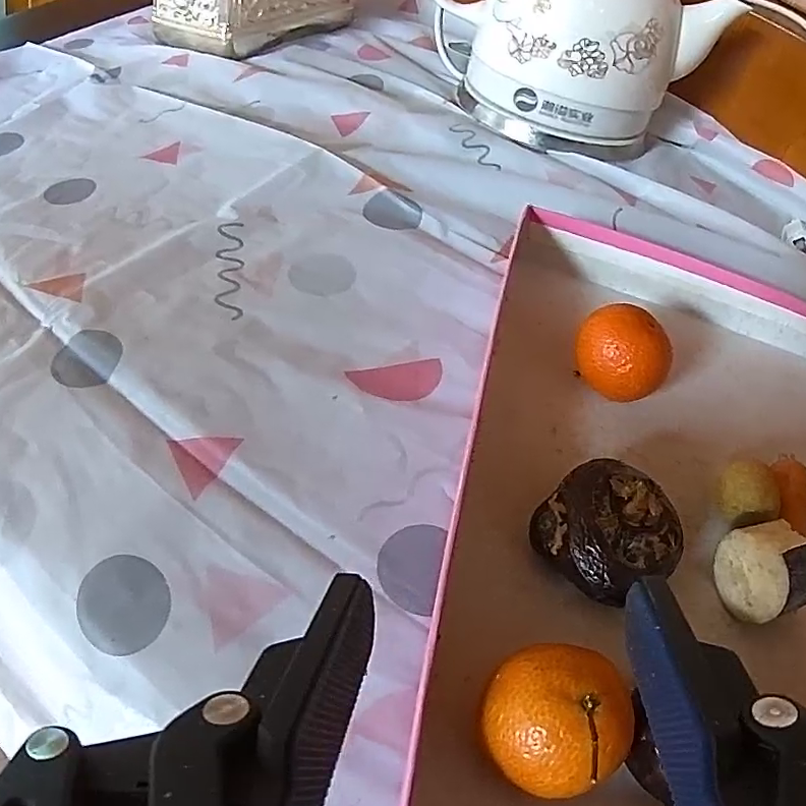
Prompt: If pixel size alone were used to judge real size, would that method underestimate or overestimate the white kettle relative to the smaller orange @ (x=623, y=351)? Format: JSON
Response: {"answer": "underestimate"}

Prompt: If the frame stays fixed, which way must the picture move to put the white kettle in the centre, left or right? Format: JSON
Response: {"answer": "left"}

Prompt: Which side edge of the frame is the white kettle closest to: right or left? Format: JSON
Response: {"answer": "right"}

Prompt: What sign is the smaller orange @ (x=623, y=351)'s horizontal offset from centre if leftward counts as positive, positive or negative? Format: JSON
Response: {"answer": "negative"}

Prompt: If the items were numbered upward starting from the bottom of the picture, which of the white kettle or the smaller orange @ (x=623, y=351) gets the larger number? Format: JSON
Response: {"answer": "the white kettle"}

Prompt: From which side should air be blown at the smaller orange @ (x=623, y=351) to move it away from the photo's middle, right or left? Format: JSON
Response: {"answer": "left"}

